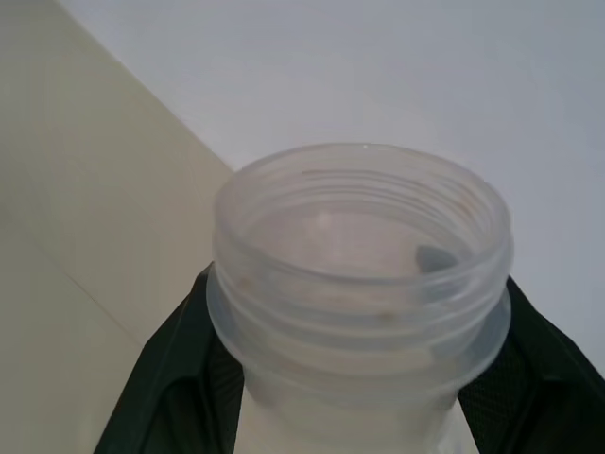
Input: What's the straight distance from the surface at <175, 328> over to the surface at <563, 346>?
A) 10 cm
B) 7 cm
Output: B
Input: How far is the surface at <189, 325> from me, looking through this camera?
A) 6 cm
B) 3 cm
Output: A
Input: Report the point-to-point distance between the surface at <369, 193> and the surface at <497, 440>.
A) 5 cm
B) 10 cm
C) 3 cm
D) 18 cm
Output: A
